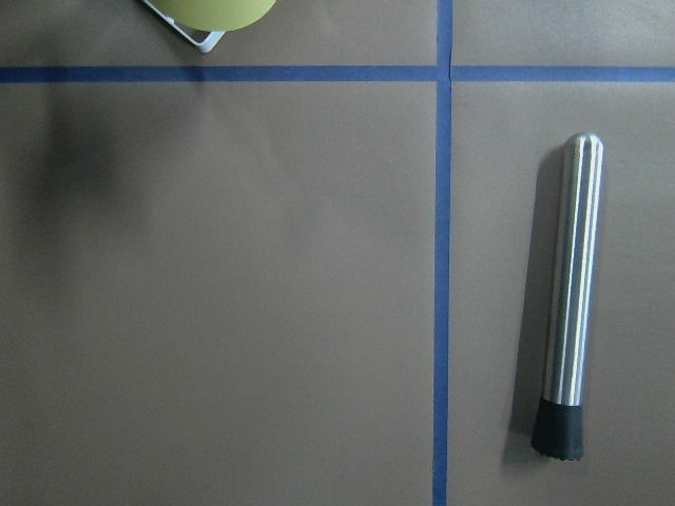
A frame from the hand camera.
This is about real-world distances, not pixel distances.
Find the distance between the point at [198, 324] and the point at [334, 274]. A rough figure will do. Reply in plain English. I get 10 centimetres.
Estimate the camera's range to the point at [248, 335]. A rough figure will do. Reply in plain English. Estimated at 33 centimetres.
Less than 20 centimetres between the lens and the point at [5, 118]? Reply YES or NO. NO.
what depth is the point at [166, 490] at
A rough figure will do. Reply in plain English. Somewhere near 34 centimetres.
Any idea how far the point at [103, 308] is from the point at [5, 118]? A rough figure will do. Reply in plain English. Around 14 centimetres.
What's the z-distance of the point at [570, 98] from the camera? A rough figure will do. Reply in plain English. Around 32 centimetres.
